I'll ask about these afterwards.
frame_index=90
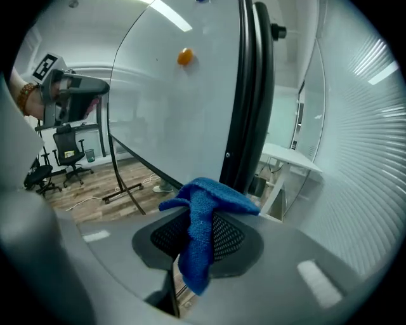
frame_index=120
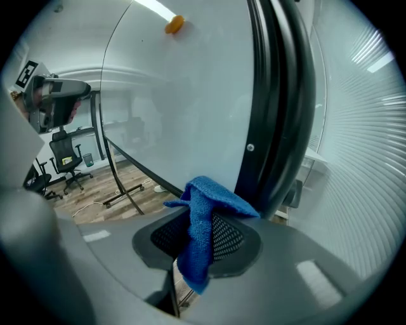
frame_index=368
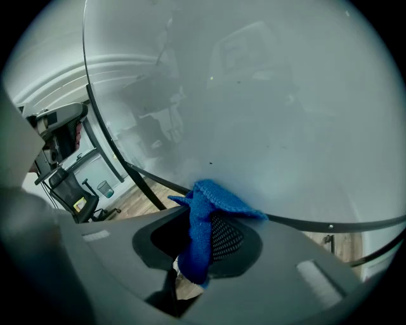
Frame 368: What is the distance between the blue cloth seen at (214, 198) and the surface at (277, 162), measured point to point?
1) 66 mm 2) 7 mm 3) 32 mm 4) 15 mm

1) 66 mm

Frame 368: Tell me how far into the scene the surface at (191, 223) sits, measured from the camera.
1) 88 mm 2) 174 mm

1) 88 mm

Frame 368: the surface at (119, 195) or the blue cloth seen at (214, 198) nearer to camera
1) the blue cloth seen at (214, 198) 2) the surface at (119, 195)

1) the blue cloth seen at (214, 198)

